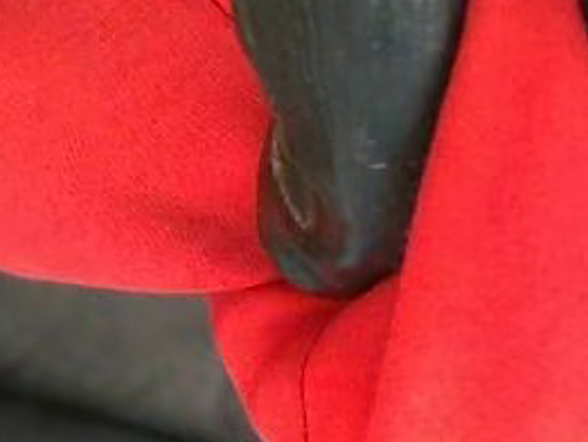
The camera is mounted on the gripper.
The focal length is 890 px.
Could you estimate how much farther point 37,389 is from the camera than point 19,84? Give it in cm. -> 44.9 cm
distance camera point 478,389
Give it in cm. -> 5.7 cm
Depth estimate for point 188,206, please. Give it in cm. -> 10.4 cm
